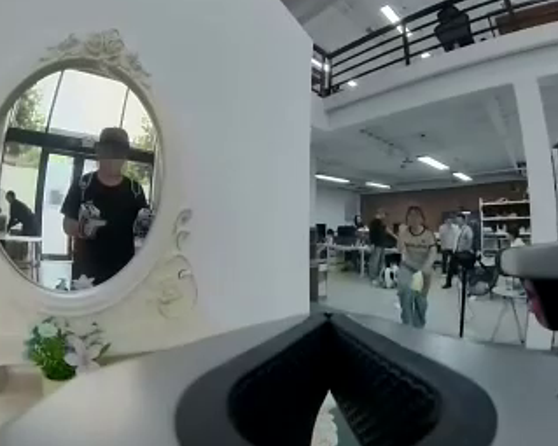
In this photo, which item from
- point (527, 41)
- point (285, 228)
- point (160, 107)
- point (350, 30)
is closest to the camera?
point (160, 107)

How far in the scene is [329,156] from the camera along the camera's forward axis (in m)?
4.575

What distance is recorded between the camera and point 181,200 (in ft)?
2.461

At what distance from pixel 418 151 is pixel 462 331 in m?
3.297

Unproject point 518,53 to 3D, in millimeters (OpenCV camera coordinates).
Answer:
(2182, -1548, 1491)

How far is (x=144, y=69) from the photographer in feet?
2.118

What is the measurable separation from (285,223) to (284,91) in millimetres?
545

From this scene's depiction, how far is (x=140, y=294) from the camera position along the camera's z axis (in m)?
0.692

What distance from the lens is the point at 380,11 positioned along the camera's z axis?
3721mm

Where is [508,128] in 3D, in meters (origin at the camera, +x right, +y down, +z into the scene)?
(3.417, -1.355, 2.860)

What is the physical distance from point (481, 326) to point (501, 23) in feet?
11.935

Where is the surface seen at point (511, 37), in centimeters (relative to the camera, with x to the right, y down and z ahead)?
(216.5, -174.4, 150.4)

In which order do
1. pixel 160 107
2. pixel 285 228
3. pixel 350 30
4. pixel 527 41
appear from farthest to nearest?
pixel 350 30 > pixel 527 41 > pixel 285 228 > pixel 160 107

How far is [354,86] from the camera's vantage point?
10.575ft

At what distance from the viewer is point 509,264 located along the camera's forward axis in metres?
0.163

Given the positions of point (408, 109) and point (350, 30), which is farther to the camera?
point (350, 30)

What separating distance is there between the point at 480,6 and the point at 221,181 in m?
3.920

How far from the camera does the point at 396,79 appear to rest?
2660 millimetres

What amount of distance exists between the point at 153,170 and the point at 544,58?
3004mm

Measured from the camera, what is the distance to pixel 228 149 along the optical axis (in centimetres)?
87.2

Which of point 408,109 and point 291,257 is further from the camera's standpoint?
point 408,109

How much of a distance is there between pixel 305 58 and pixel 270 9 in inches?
10.99
